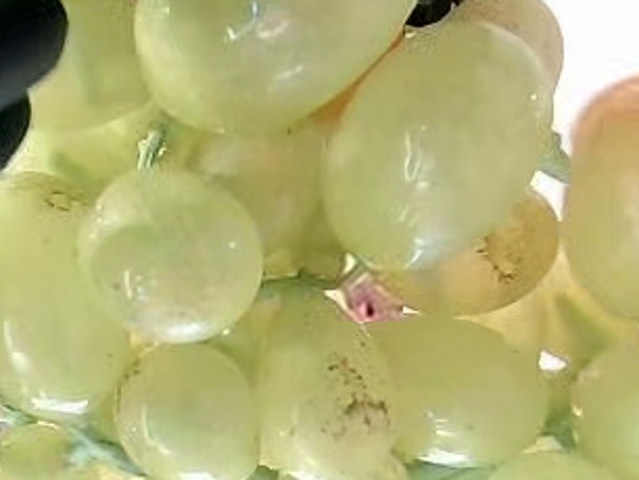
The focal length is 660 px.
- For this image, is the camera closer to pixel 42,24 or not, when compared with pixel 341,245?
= yes
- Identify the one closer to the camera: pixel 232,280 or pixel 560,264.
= pixel 232,280
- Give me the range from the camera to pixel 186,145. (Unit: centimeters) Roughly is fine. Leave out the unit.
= 9
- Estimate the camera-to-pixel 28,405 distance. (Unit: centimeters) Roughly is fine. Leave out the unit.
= 9
